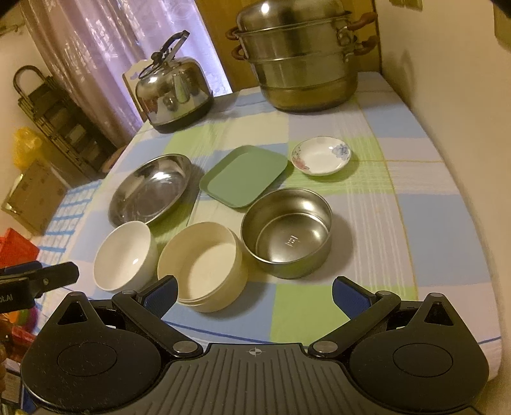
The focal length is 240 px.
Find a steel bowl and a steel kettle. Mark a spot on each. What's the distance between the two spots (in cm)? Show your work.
Steel bowl: pixel (286, 229), depth ≈ 33.4 cm
Steel kettle: pixel (172, 91), depth ≈ 57.0 cm
Offset in the image plane ≈ 46.4 cm
Depth offset = 57.0 − 33.4 = 23.6 cm
Distance = √(offset in the image plane² + depth offset²) = √(46.4² + 23.6²) = 52.1 cm
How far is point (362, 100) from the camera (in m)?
0.49
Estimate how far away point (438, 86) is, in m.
0.28
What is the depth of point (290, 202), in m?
0.33
